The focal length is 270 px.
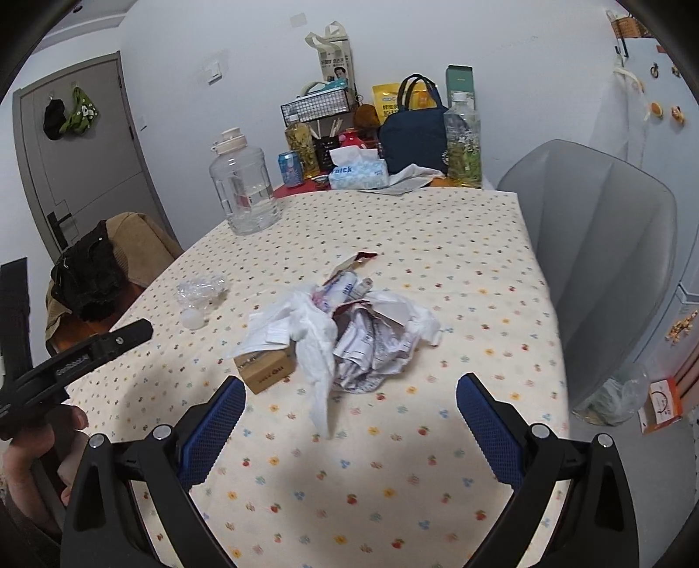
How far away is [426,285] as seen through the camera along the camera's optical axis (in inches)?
11.93

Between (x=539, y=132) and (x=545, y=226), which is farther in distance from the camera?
(x=539, y=132)

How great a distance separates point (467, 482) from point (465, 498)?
1.2cm

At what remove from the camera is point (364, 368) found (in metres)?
0.188

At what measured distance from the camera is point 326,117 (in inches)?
30.66

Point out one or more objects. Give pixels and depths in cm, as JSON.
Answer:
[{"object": "small cardboard box", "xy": [265, 366], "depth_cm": 22.1}]

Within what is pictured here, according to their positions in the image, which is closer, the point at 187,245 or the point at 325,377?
the point at 325,377

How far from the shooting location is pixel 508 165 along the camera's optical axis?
31.37 inches

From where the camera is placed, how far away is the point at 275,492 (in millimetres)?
154

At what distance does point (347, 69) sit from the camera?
0.687 metres

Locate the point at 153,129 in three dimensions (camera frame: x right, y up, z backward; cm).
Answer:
(-119.9, 104.0, -106.0)

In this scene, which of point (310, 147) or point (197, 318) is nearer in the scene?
point (197, 318)

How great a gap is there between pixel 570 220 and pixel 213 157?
149.5 cm

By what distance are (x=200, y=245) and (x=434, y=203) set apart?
0.521 meters

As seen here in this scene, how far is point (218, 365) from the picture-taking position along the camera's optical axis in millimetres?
261

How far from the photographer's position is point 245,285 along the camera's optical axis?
0.373 metres

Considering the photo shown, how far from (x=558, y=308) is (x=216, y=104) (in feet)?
5.056

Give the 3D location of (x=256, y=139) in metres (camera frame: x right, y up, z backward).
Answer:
(-0.425, 0.728, -1.012)
